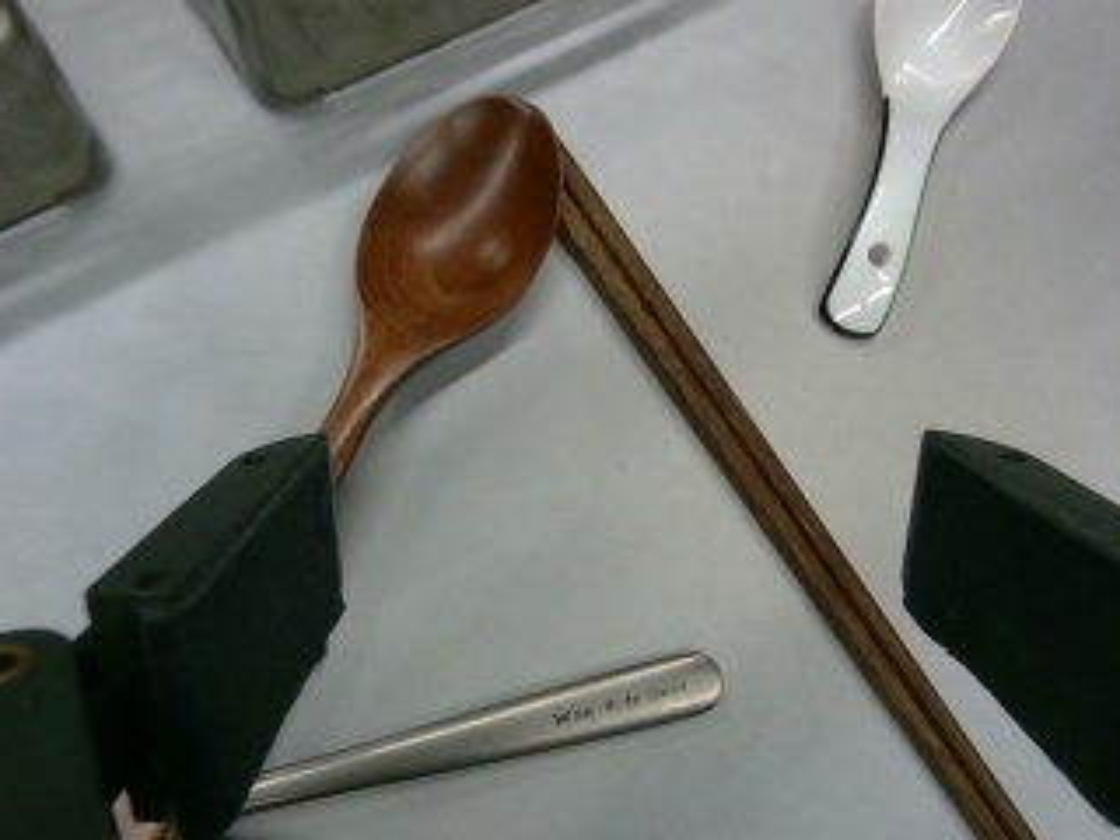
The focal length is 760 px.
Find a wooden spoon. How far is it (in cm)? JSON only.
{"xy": [463, 218], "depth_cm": 16.5}
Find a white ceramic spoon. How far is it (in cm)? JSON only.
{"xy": [936, 36], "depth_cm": 21.7}
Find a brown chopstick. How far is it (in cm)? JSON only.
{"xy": [621, 278], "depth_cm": 18.4}
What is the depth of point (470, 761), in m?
0.15
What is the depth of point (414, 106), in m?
0.19
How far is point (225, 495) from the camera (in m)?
0.08
